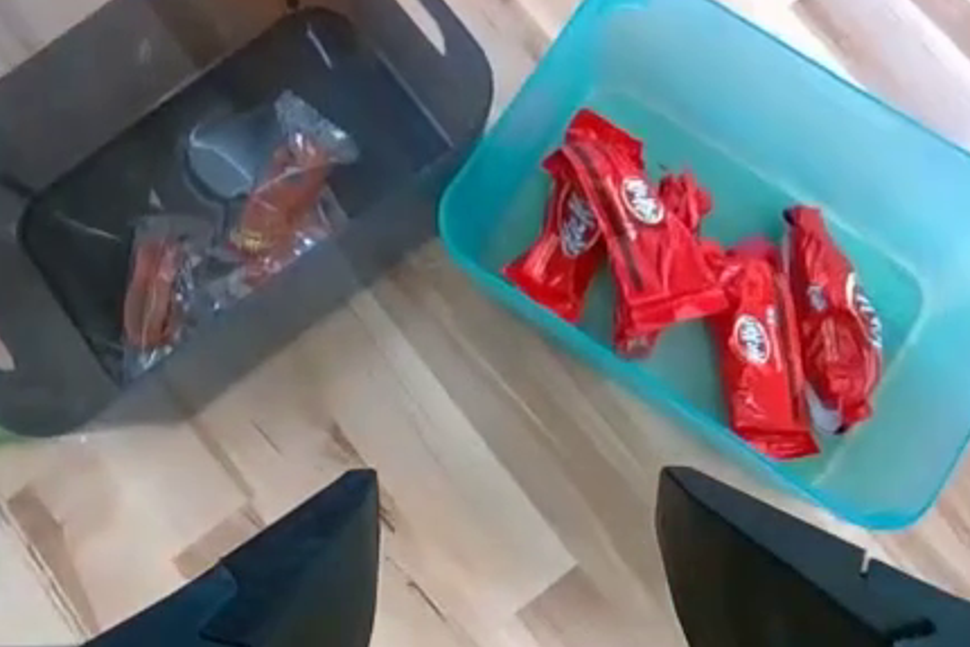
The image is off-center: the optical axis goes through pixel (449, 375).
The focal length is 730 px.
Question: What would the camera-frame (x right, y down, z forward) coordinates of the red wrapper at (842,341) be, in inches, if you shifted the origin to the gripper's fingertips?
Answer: (5.3, -1.3, 6.6)

